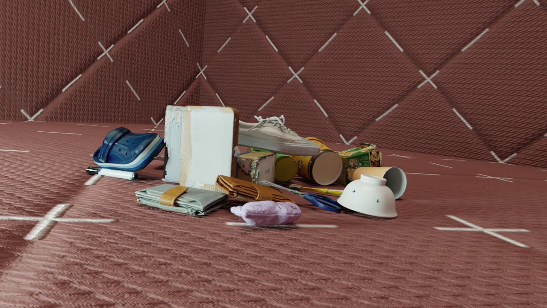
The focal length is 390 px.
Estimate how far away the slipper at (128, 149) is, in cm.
92.0
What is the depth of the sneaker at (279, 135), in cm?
96.5
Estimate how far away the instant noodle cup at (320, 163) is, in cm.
106.4
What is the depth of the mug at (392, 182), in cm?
96.2
